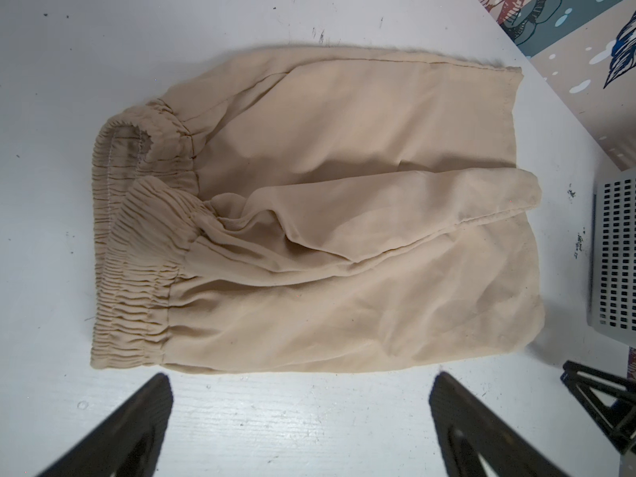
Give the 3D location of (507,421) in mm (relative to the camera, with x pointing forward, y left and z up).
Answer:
(416, -273, -248)

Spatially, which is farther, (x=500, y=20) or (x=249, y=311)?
(x=500, y=20)

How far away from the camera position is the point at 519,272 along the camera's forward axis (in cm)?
40.2

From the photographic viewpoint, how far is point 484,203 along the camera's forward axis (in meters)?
0.34

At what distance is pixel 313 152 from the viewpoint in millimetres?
262

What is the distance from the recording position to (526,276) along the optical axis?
0.41 m

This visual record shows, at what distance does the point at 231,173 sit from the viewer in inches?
8.70

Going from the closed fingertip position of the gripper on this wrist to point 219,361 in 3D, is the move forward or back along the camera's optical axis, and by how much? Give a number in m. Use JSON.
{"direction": "forward", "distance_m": 0.095}

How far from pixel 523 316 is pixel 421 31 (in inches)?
14.89

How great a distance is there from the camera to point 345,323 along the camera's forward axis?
0.26 meters

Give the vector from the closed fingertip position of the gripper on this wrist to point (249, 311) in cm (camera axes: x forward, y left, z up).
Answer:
(9.6, 4.2, 0.0)

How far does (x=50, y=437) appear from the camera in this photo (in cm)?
16.5

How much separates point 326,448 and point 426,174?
278mm

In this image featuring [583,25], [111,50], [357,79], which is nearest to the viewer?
[111,50]

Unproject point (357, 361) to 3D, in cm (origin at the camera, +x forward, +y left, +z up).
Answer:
(27.2, -3.8, -11.4)

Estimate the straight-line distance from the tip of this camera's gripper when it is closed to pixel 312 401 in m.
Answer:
0.19

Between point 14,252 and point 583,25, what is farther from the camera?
point 583,25

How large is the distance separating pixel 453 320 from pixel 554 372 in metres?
0.30

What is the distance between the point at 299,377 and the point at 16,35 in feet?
1.04

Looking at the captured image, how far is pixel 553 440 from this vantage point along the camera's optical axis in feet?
1.57

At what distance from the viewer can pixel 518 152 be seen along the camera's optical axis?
0.44m

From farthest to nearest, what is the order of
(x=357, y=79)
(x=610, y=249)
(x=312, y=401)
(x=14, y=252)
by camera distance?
(x=610, y=249), (x=357, y=79), (x=312, y=401), (x=14, y=252)

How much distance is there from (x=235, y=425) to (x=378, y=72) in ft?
1.18

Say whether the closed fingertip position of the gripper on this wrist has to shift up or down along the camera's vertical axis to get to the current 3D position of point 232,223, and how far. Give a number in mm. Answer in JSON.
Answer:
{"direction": "up", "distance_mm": 58}

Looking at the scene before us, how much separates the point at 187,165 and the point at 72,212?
0.08 m

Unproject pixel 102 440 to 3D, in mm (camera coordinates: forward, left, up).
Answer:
(63, 53, -46)

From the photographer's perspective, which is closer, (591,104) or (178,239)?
(178,239)
